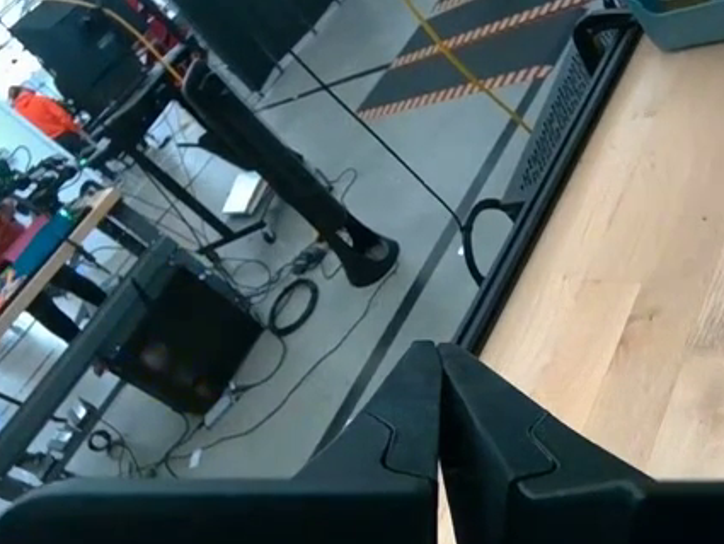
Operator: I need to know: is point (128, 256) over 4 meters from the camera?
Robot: no
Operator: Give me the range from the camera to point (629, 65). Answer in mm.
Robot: roughly 583 millimeters
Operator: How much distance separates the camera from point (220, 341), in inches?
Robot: roughly 94.2 inches
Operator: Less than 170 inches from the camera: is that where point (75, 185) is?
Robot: yes
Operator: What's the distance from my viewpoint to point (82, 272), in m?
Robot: roughly 2.413 meters
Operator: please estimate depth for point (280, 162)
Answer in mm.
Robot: roughly 1945 millimeters
